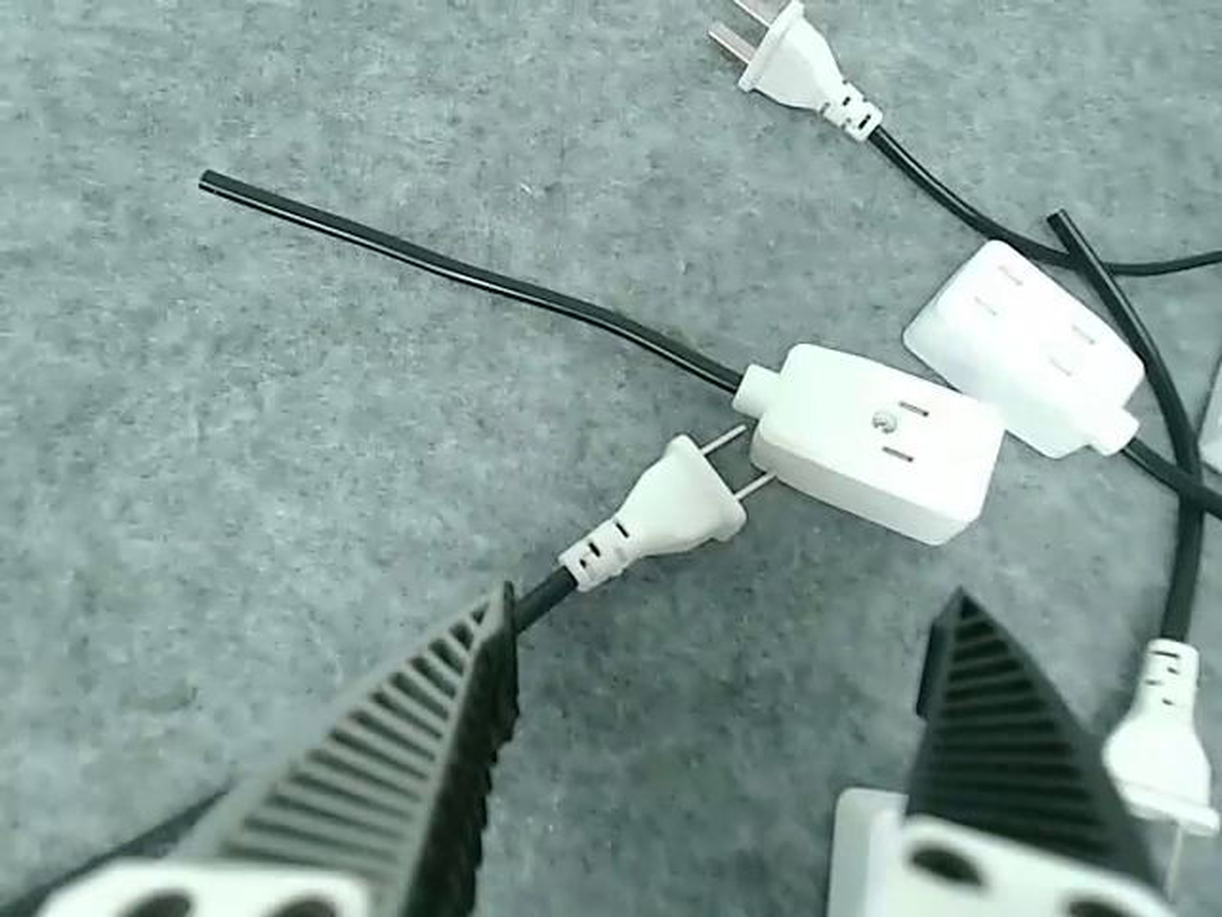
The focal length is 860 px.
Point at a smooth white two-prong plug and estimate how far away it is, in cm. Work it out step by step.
Position in the image: (680, 505)
Opposite edges: (636, 483), (699, 544)
Size in pixels = sqrt((699 - 636)^2 + (544 - 483)^2) = 88 px
True size ≈ 1.9 cm
Depth = focal length * true size / size in pixels = 860 * 1.9 / 88 = 18.6 cm
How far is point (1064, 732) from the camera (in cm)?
9.0
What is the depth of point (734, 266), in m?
0.222
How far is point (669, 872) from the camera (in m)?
0.172
